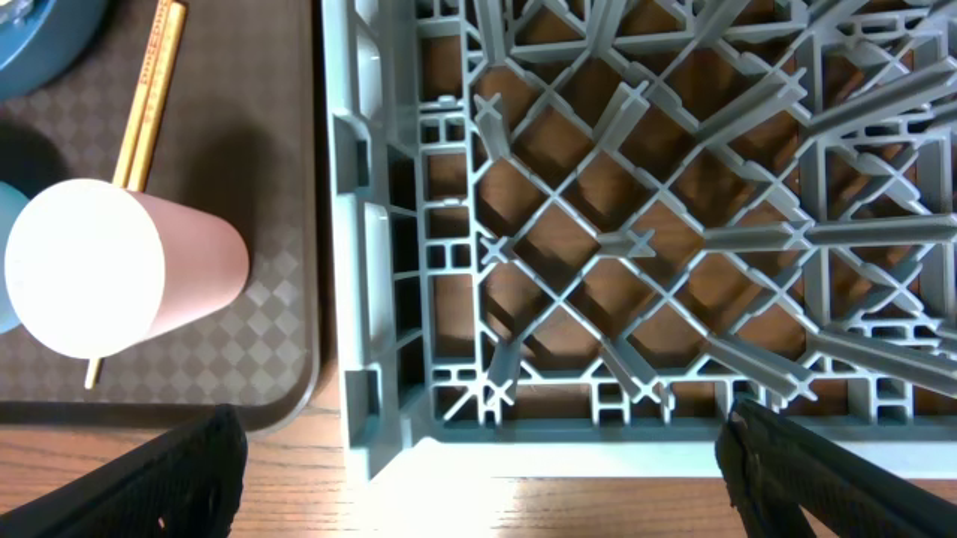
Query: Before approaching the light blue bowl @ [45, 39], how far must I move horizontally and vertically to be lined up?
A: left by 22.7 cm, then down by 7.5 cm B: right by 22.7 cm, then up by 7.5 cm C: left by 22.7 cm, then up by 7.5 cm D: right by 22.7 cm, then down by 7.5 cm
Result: C
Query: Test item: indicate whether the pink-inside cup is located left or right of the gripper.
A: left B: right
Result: A
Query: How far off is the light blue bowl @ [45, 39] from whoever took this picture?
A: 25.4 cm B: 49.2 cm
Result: A
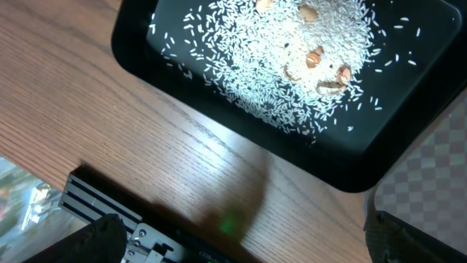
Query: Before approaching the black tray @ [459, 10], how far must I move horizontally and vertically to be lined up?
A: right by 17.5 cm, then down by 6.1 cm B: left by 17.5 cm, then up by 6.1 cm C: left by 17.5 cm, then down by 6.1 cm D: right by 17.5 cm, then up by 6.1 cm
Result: D
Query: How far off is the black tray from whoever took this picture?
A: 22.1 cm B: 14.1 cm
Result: A
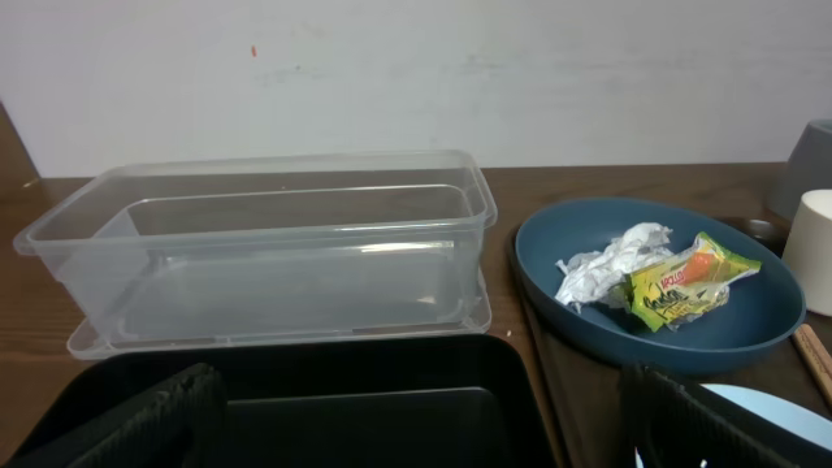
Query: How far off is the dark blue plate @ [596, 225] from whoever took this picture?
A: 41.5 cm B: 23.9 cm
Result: A
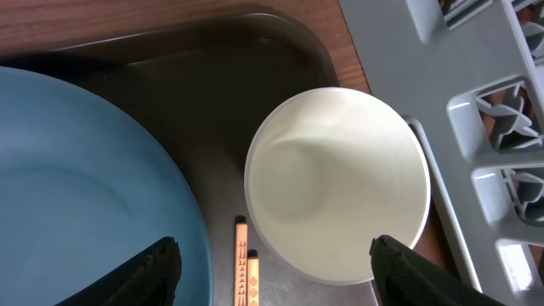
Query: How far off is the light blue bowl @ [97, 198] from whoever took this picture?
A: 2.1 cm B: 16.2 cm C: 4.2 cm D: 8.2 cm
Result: B
